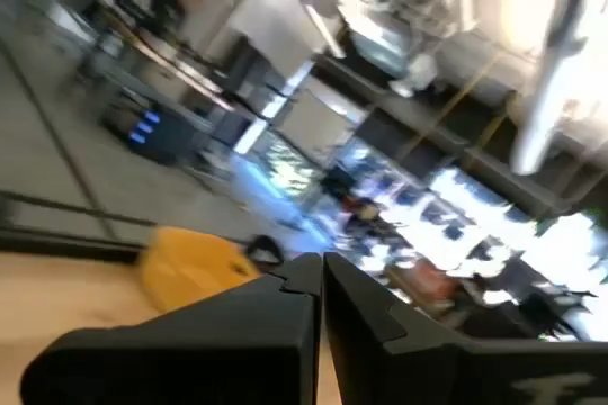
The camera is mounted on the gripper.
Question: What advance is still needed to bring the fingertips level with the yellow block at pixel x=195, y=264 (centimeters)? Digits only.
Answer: 36.6

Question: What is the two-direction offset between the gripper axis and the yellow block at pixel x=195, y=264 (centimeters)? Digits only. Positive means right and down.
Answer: [-14.4, 20.2]

